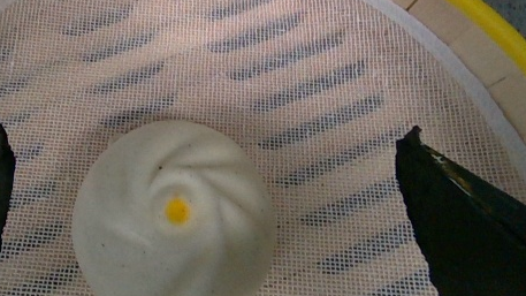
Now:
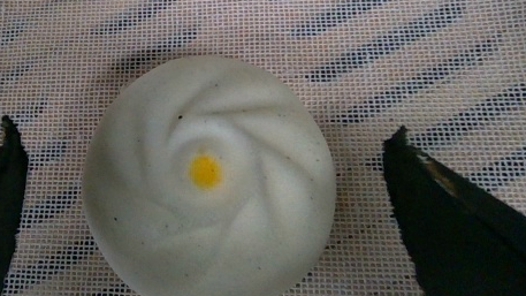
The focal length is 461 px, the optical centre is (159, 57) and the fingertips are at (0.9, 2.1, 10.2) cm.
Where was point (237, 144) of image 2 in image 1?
[203, 192]
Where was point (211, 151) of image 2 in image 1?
[183, 196]
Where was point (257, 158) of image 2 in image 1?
[217, 204]
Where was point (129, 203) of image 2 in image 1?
[114, 233]
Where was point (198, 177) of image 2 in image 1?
[171, 216]
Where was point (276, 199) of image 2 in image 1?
[230, 238]
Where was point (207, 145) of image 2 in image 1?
[180, 191]
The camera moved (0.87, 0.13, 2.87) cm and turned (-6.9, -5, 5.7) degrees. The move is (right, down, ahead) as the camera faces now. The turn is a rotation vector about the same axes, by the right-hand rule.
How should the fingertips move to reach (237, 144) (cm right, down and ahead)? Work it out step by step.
Same point in image 1: (203, 192)
Lens distortion: small
With the camera's turn undone = (203, 192) rotated by (6.9, 5, -5.7) degrees = (253, 128)
Shift in x = 253 − 237 = 16 px
Pixels from centre = 253 − 159 = 94 px
Depth = (focal length × move right − pixels from centre × move ahead) / shift = (461 × 0.87 − 94 × 2.87) / 16 = (401.07 − 269.78) / 16 = 131.29 / 16 = 8.2 cm
Right of the camera = (x − centre x) × depth / focal length = (237 − 159) × 8.2 / 461 = 1.4 cm
Down from the camera = (y − centre y) × depth / focal length = (144 − 57) × 8.2 / 461 = 1.5 cm
From the fingertips = (right, down, depth) − fingertips = (1.4, 1.5, 8.2) − (0.9, 2.1, 10.2) = (0.5, -0.6, -2.0) cm
Between the fingers? maybe
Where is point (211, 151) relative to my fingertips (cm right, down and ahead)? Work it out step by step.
Same point in image 1: (183, 196)
Lens distortion: small
With the camera's turn undone = (183, 196) rotated by (6.9, 5, -5.7) degrees = (233, 133)
Shift in x = 233 − 211 = 22 px
Pixels from centre = 233 − 159 = 74 px
Depth = (focal length × move right − pixels from centre × move ahead) / shift = (461 × 0.87 − 74 × 2.87) / 22 = (401.07 − 212.38) / 22 = 188.69 / 22 = 8.6 cm
Right of the camera = (x − centre x) × depth / focal length = (211 − 159) × 8.6 / 461 = 1.0 cm
Down from the camera = (y − centre y) × depth / focal length = (151 − 57) × 8.6 / 461 = 1.8 cm
From the fingertips = (right, down, depth) − fingertips = (1.0, 1.8, 8.6) − (0.9, 2.1, 10.2) = (0.1, -0.3, -1.6) cm
Between the fingers? maybe
